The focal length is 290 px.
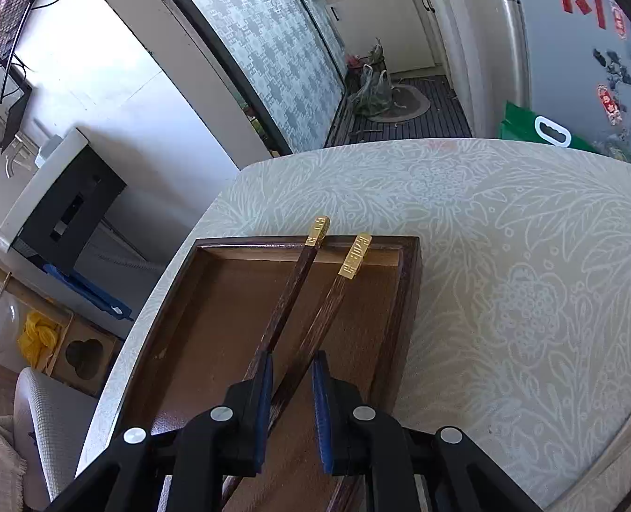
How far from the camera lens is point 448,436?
0.198 ft

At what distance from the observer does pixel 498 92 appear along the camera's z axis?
66.9 cm

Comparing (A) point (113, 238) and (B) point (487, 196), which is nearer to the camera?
(B) point (487, 196)

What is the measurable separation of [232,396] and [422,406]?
94mm

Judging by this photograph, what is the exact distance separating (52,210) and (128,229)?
0.44 metres

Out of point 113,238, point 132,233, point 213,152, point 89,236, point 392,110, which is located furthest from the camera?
point 392,110

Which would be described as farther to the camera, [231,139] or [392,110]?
[392,110]

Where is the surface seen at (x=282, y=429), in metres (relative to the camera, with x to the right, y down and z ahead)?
(-0.016, 0.092, 0.132)

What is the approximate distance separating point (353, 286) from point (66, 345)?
1121mm

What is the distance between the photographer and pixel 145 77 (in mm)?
404

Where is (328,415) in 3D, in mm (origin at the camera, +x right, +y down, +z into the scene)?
(4, 46, 74)

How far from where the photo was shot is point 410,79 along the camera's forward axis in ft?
5.23

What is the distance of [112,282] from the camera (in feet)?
2.79

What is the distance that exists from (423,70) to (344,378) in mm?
2052

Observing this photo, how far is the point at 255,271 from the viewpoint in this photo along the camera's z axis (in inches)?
8.03

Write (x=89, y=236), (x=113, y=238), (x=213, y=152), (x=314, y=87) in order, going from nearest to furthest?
(x=213, y=152), (x=89, y=236), (x=113, y=238), (x=314, y=87)

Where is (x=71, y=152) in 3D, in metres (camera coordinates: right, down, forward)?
(-0.640, -0.304, 0.523)

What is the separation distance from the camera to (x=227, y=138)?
560mm

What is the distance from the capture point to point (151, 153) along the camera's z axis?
1.929 feet

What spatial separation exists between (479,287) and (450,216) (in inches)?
2.30

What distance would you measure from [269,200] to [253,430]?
232 mm

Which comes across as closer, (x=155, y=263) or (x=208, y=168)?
(x=208, y=168)

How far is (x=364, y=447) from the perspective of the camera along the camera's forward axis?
6.3cm
